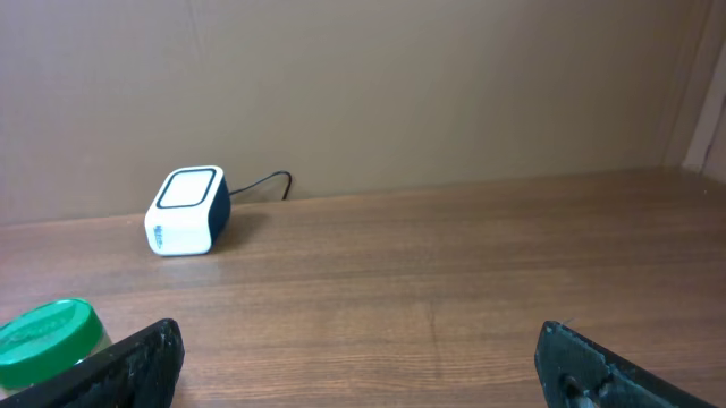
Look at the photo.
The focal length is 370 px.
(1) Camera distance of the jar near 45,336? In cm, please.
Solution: 25.5
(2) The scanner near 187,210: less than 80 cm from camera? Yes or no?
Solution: yes
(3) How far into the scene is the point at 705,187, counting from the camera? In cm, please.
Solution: 54.6
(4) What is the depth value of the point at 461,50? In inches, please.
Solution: 21.5
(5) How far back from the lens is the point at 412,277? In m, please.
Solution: 0.414
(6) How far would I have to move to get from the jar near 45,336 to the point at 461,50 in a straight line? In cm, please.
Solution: 56.9
